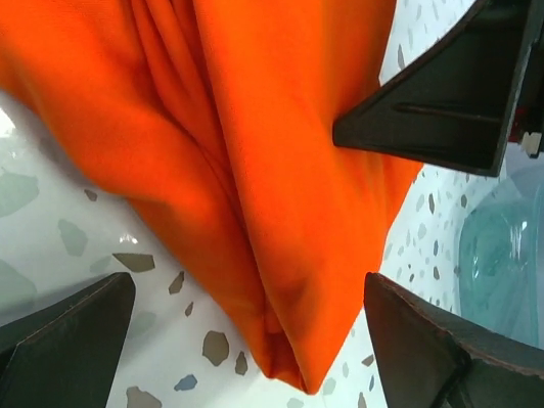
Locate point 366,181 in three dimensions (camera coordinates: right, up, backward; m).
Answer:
(0.051, 0.012, -0.217)

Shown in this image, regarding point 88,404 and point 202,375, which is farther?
point 202,375

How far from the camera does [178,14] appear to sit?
0.127 metres

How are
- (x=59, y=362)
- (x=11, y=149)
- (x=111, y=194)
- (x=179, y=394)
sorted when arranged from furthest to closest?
(x=179, y=394) → (x=111, y=194) → (x=11, y=149) → (x=59, y=362)

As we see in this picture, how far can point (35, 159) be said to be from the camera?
0.418 feet

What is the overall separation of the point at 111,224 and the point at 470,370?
0.406 ft

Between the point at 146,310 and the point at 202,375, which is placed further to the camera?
the point at 202,375

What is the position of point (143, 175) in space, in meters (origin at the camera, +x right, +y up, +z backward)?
(-0.043, 0.009, -0.133)

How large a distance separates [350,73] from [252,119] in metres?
0.094

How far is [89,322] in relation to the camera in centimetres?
10.9

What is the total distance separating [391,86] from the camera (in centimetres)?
18.5

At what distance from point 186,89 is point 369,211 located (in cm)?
12.3

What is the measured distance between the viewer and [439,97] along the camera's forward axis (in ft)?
0.587

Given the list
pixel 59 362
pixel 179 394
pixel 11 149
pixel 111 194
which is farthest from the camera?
pixel 179 394

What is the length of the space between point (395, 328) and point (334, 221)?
0.236 feet

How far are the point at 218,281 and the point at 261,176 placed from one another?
0.050 metres

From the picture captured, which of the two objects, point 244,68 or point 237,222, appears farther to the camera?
point 237,222

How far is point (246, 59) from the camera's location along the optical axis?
0.427ft

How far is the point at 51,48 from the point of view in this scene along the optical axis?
11.5cm

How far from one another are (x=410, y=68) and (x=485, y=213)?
34.0 cm

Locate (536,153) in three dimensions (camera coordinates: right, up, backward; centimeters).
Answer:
(11.9, 2.3, -18.0)

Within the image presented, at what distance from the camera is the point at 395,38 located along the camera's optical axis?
1.041 feet

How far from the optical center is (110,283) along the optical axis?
0.127 metres
